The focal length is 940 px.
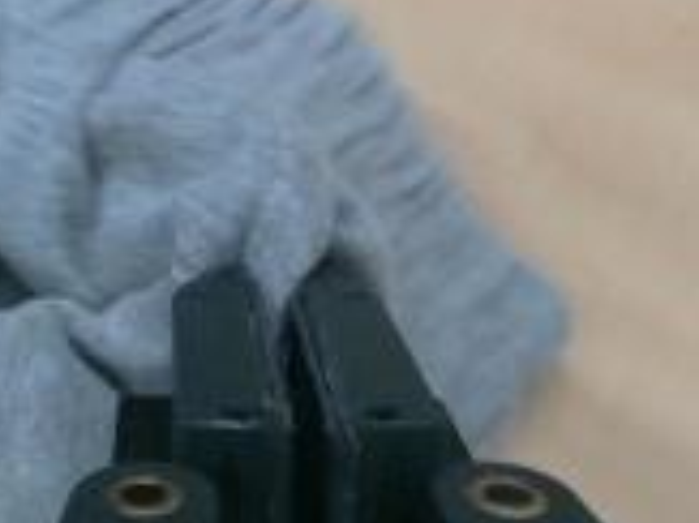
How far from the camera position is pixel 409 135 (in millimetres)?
199

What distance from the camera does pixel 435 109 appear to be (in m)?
0.210

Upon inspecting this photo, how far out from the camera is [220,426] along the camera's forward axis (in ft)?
0.243

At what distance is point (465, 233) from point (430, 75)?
45mm

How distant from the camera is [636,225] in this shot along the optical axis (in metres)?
0.200

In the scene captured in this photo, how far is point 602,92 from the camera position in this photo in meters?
0.218

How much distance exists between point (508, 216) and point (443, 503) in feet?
0.434

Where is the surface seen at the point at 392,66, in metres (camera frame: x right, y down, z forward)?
(0.009, -0.044, 0.215)

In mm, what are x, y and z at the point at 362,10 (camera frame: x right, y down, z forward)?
(2, -58, 223)

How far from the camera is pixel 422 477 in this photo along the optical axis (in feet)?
0.250

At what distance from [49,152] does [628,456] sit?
0.117 meters

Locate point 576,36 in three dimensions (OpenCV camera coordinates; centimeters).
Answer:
(5.0, -5.1, 22.6)

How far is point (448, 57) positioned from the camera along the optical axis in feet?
0.716

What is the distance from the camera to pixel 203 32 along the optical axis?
0.198 meters

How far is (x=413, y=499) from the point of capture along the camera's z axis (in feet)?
0.247
